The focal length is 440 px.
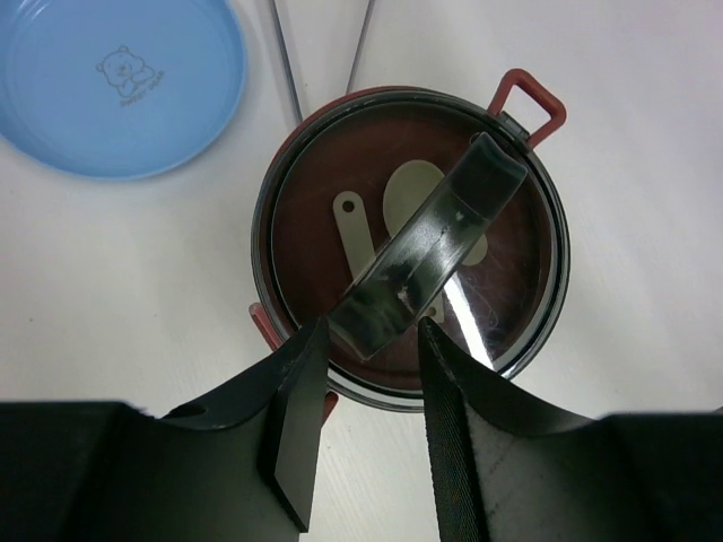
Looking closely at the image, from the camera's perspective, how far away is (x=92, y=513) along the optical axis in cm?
3.4

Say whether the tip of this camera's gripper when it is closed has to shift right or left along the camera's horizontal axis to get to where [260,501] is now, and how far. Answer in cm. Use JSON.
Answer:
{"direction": "left", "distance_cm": 1.8}

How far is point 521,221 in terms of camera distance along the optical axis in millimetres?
212

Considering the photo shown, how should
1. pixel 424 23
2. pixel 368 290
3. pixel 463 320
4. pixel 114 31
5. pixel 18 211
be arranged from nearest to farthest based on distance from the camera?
pixel 368 290, pixel 463 320, pixel 18 211, pixel 114 31, pixel 424 23

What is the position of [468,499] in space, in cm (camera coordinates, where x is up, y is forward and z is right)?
(-3.6, 7.0, 1.6)

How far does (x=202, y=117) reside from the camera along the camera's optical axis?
1.176 ft

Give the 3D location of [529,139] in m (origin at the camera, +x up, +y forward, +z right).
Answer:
(0.064, 0.212, 0.078)

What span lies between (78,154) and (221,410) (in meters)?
0.351

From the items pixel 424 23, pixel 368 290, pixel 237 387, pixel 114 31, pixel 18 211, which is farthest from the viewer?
pixel 424 23

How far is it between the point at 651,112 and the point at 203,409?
1.707 feet

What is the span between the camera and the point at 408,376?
19.1 cm

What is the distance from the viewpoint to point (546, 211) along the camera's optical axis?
20.8 centimetres

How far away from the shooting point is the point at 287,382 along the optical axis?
90mm

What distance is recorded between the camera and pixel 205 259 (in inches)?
13.79

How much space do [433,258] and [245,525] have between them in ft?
0.359

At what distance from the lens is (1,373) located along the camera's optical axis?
12.42 inches

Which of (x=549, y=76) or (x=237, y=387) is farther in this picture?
(x=549, y=76)

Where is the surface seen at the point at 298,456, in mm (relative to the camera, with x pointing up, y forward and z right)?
(-41, 97, -15)

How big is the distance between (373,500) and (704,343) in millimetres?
347

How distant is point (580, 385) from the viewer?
0.392m

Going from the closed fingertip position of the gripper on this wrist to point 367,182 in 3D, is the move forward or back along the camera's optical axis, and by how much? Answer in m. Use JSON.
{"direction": "forward", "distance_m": 0.058}

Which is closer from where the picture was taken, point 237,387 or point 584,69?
point 237,387

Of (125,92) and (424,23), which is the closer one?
(125,92)

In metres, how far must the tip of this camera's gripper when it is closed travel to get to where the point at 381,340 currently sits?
0.016

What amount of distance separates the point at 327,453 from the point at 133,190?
0.259 meters

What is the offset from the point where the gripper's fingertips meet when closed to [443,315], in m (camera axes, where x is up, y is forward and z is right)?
(-0.001, 0.058, 0.035)

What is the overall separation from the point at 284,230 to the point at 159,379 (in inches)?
8.17
